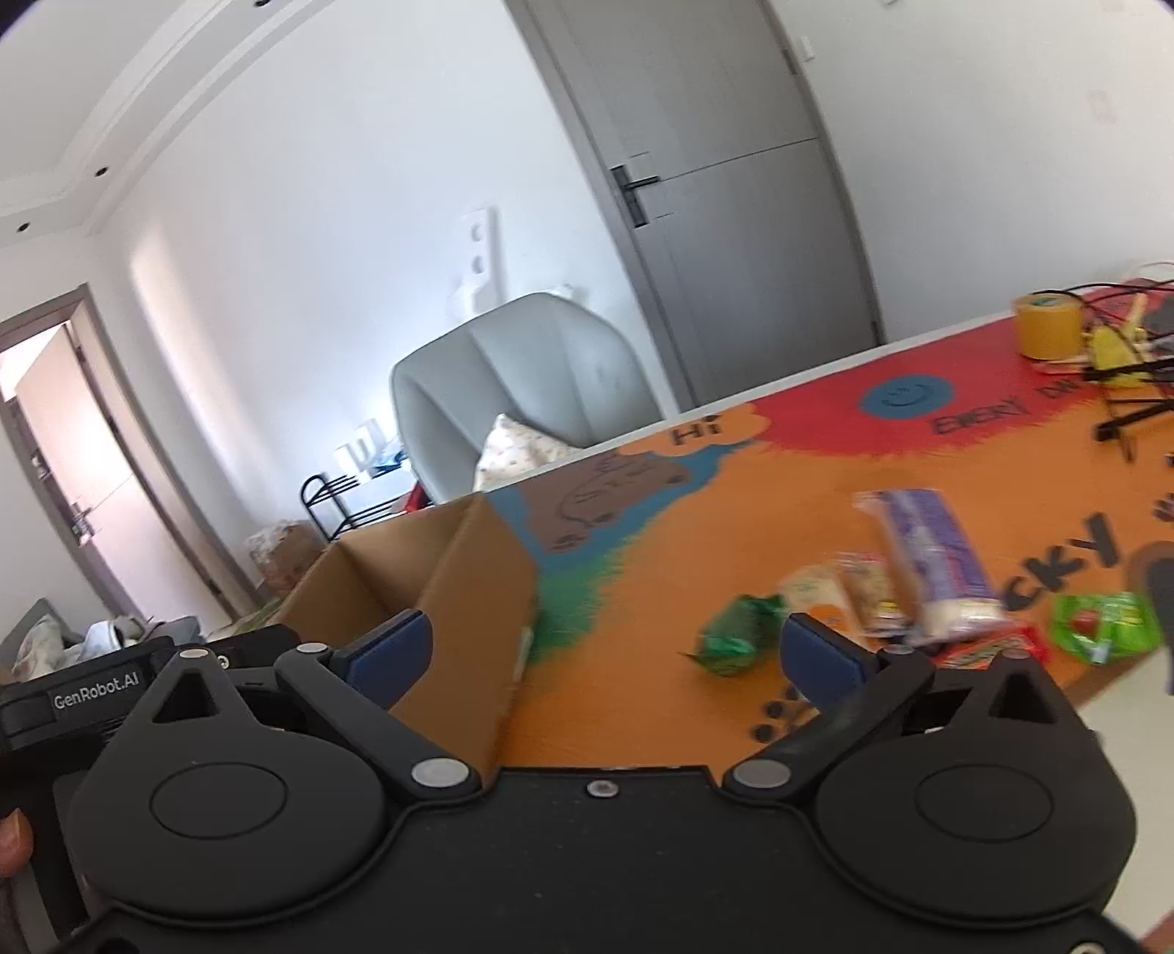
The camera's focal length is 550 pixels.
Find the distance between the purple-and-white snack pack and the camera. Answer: 0.249 m.
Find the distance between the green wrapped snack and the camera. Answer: 0.269 m.
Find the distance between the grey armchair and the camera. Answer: 1.038 m.
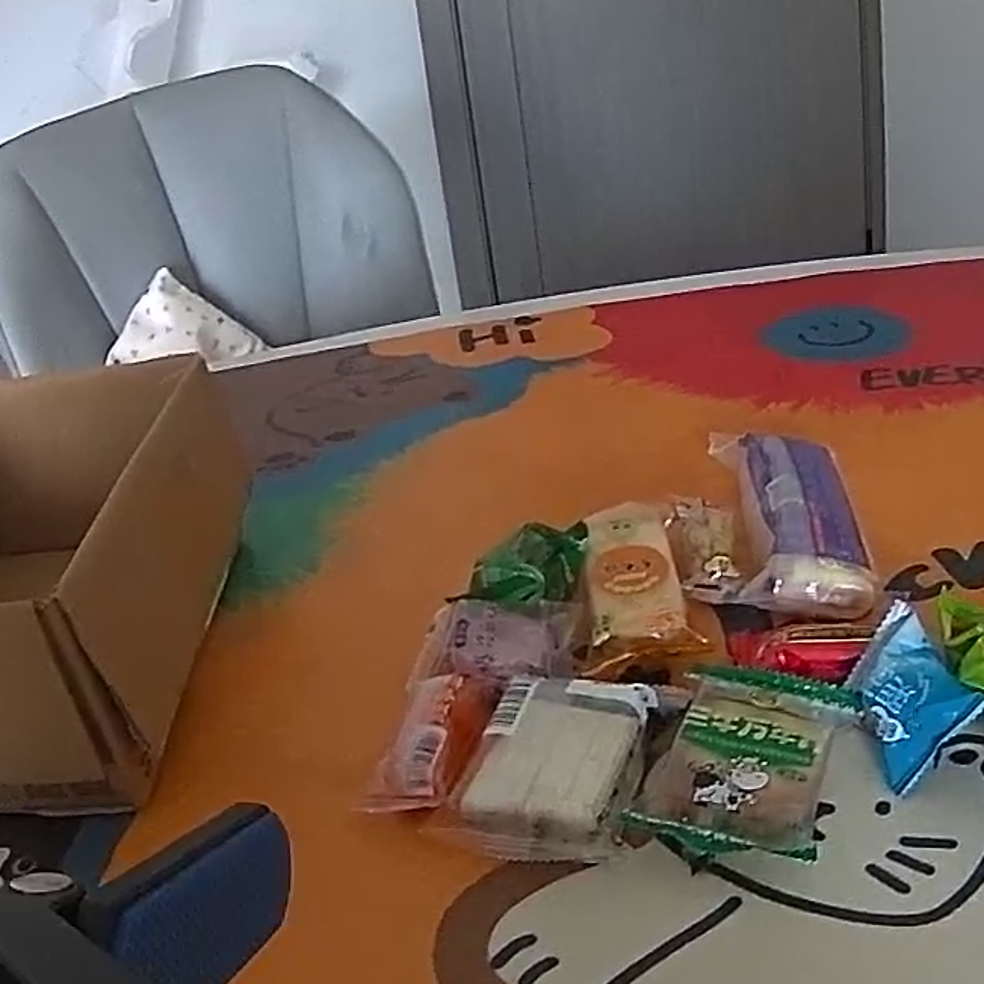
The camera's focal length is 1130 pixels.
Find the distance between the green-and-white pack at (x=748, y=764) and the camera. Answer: 0.357 m.
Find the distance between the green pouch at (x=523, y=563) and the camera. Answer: 0.444 m.
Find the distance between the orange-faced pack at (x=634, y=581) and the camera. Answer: 0.444 m.
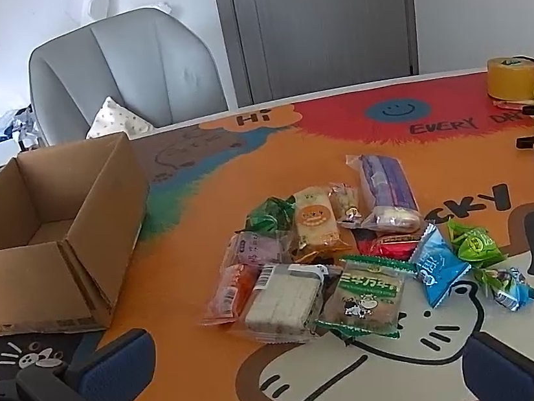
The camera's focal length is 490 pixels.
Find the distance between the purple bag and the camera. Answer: 0.448 m.
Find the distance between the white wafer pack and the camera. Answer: 0.360 m.
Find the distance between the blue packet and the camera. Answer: 0.360 m.
